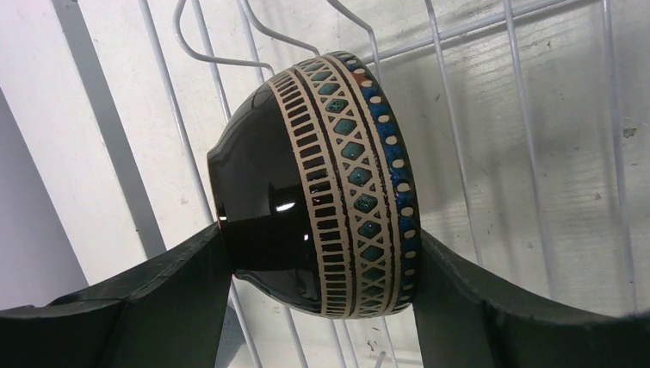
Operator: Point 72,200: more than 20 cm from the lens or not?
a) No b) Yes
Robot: b) Yes
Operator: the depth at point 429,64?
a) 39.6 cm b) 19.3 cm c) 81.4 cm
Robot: b) 19.3 cm
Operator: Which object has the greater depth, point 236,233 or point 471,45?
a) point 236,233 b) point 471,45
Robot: b) point 471,45
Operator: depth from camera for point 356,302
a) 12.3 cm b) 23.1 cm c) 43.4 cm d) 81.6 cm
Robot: a) 12.3 cm
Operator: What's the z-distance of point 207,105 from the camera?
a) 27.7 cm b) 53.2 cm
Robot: a) 27.7 cm
